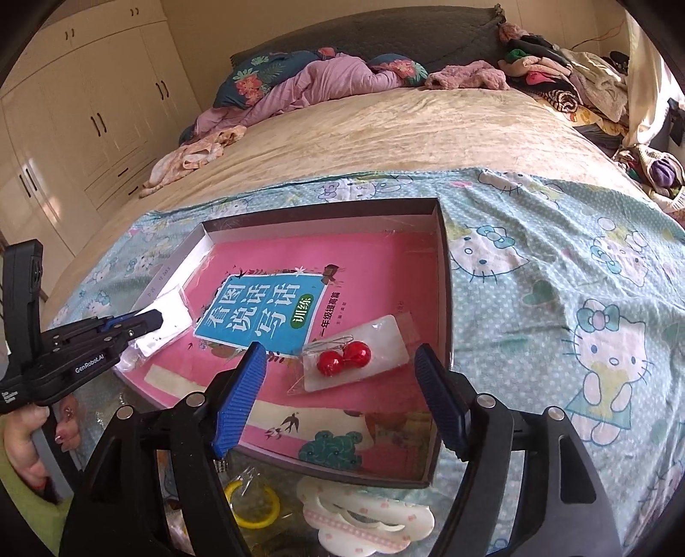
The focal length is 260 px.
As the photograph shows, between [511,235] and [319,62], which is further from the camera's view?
[319,62]

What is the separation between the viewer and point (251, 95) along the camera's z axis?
1048 mm

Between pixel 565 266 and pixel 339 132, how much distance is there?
0.60 metres

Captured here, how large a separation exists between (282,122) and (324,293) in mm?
1046

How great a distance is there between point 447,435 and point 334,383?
94 mm

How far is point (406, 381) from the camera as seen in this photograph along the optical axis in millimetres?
153

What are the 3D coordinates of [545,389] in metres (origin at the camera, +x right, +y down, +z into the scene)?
(0.128, 0.067, 0.116)

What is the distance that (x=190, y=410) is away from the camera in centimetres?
6.5

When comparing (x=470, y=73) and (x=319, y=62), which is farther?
(x=319, y=62)

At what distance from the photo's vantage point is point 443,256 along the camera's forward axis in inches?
7.37

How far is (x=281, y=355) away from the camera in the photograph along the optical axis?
189 mm

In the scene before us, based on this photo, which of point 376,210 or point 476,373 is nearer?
point 476,373

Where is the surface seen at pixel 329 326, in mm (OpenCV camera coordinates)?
(-8, 33, 194)

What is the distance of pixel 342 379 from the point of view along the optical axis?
6.04 inches

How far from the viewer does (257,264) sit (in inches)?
10.85

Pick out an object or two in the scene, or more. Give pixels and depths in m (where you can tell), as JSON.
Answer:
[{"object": "yellow ring", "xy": [256, 504]}, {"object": "pink book", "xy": [274, 317], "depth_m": 0.213}, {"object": "red earring packet", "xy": [355, 357], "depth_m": 0.151}]

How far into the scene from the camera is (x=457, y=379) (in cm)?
8.2

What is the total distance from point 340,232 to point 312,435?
0.20m
